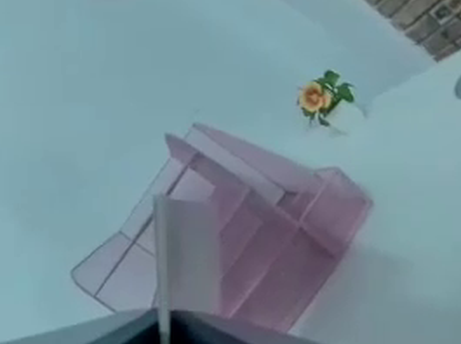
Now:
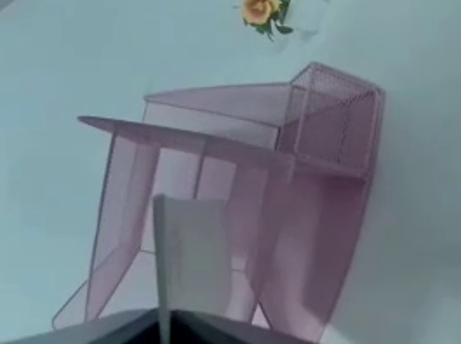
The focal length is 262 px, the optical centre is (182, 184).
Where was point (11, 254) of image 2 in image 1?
[15, 199]
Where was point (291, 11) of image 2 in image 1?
[335, 111]
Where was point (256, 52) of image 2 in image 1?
[292, 127]
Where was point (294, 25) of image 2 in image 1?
[332, 122]
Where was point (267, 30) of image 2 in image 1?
[310, 116]
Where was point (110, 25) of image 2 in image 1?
[185, 46]
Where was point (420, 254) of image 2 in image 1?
[356, 313]
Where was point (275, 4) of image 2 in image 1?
[327, 102]
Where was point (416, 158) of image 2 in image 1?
[375, 255]
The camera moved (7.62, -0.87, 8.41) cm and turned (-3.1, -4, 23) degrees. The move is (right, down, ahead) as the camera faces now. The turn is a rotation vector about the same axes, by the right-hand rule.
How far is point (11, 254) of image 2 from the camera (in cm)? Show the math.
Match in image 1: (15, 199)
Lens distortion: too large to triangulate
Estimated depth ≈ 59.7 cm
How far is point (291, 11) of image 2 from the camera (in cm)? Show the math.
Match in image 1: (335, 111)
Lens distortion: too large to triangulate
Estimated depth ≈ 33.7 cm
